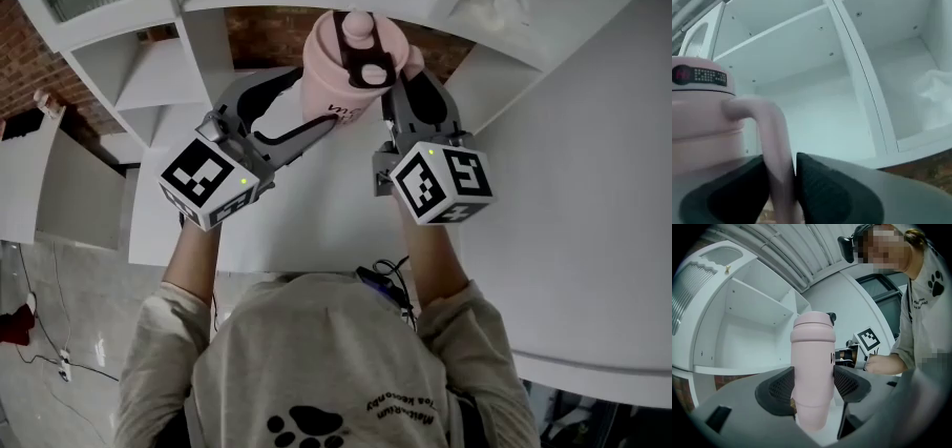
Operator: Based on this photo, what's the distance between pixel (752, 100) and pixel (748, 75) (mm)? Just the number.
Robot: 448
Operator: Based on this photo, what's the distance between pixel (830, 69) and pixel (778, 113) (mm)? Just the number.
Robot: 438
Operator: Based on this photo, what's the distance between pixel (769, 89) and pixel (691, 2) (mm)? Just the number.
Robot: 1177
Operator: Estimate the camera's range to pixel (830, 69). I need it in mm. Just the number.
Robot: 497
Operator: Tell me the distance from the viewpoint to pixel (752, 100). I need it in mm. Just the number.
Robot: 91
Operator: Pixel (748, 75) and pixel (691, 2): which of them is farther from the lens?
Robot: pixel (691, 2)
